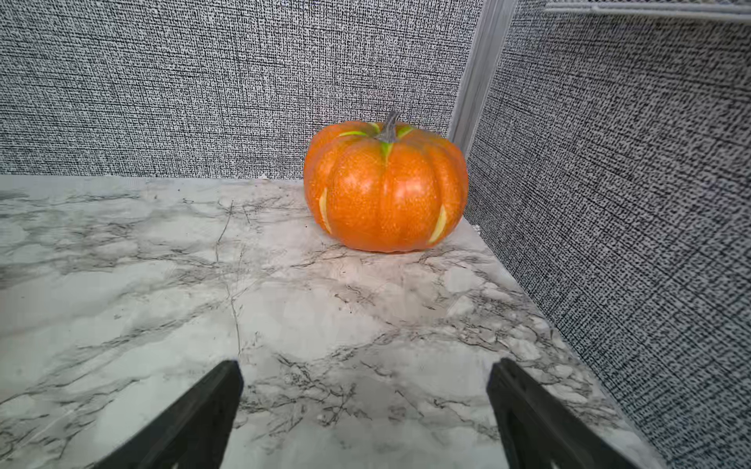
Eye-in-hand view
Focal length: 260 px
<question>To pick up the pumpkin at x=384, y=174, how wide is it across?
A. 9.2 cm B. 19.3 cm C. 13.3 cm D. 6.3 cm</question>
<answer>B.</answer>
